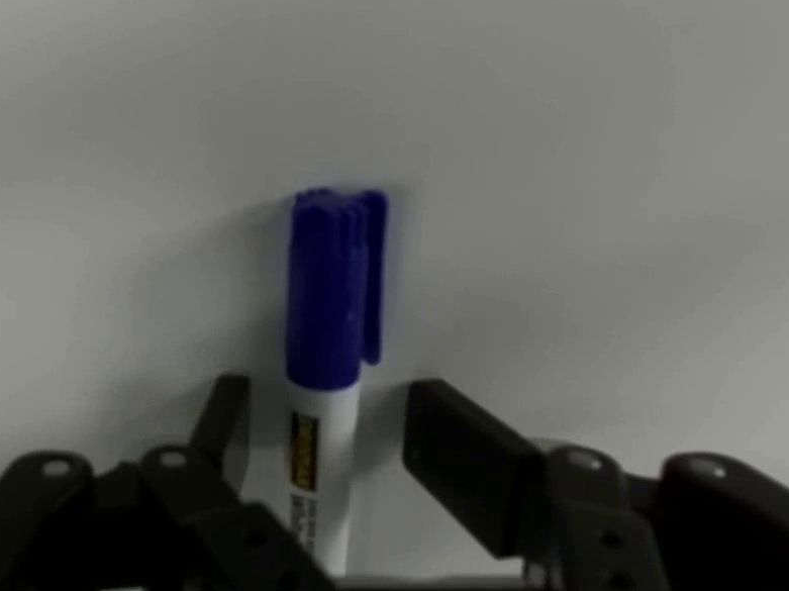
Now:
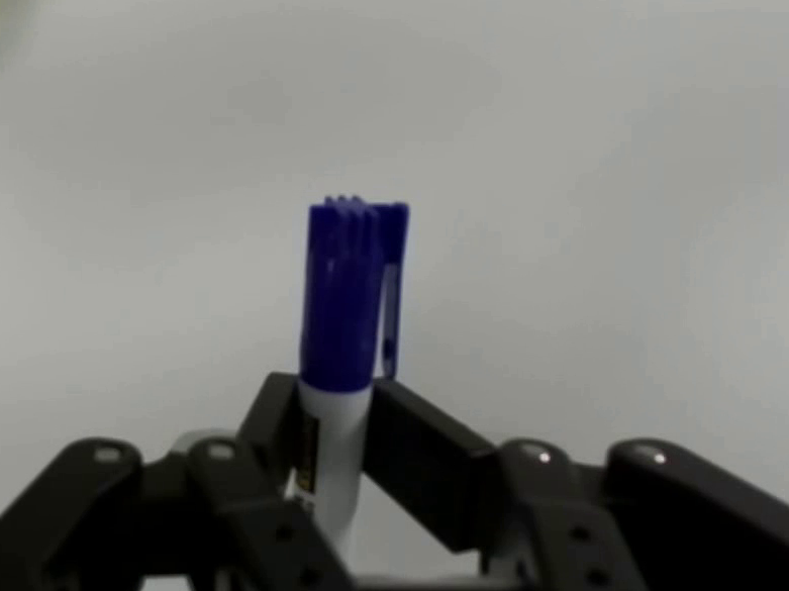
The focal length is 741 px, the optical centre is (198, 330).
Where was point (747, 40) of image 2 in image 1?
out of view
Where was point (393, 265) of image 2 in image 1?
moved
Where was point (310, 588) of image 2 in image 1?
on the gripper
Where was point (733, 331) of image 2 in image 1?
out of view
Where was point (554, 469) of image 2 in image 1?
on the gripper
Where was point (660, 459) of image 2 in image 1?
on the gripper
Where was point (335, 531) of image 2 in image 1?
on the gripper
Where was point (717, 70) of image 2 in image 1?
out of view
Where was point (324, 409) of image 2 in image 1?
on the gripper
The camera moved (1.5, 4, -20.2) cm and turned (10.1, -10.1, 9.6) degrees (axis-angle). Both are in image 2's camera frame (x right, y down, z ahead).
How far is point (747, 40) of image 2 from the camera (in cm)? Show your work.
In image 1: out of view, so can't triangulate
Estimated depth ≈ 29.9 cm
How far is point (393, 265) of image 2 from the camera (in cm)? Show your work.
In image 1: it moved, so can't triangulate
Estimated depth ≈ 14.7 cm
